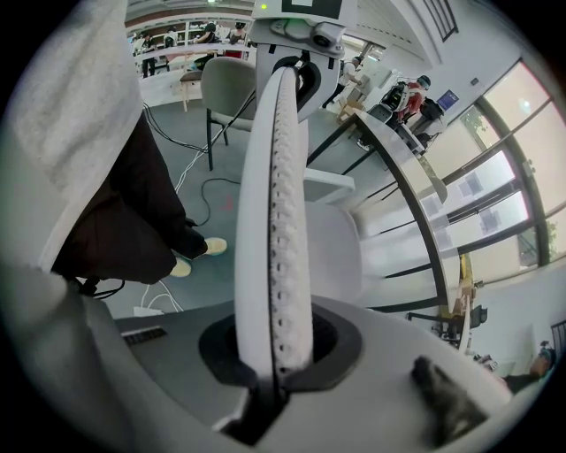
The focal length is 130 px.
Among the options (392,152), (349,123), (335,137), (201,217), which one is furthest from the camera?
(201,217)

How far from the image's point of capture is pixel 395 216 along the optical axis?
1566mm

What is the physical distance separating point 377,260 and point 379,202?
2.664 ft

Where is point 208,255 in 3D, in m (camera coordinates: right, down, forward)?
(-0.485, 0.175, 0.753)

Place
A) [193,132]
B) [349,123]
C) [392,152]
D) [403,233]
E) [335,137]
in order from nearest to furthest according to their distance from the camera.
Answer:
[392,152], [349,123], [335,137], [193,132], [403,233]

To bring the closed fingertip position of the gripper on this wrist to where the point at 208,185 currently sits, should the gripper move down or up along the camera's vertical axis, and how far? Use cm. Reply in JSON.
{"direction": "up", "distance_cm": 36.3}

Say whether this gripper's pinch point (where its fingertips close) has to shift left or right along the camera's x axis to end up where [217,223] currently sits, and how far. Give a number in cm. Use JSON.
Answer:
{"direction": "left", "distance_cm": 45.3}

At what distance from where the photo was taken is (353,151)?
1787mm

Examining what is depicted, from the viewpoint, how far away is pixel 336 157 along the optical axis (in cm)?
157.0

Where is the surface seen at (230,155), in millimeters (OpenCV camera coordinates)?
(-482, -620, 1022)

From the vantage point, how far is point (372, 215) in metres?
1.424

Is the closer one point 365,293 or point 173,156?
point 173,156

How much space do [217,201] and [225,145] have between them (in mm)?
586

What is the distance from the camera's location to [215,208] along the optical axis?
85.5 centimetres

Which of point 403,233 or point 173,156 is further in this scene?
point 403,233

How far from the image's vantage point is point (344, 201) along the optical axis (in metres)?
1.353

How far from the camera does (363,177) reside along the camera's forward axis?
1.615 metres

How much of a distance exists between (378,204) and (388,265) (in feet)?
2.534

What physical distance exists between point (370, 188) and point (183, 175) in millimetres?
2071

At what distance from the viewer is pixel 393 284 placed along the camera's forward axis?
1185 millimetres

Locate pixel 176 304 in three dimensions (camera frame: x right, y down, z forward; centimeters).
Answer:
(-65.5, 46.4, 59.6)

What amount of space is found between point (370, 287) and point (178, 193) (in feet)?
5.936

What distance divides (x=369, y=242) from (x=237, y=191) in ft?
4.424

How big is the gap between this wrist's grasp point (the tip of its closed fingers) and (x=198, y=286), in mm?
830

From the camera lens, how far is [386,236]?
1.374 metres

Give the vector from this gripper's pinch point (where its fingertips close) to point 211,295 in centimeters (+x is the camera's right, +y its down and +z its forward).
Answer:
(-43.8, 35.3, 58.2)

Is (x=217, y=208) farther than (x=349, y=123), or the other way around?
(x=217, y=208)
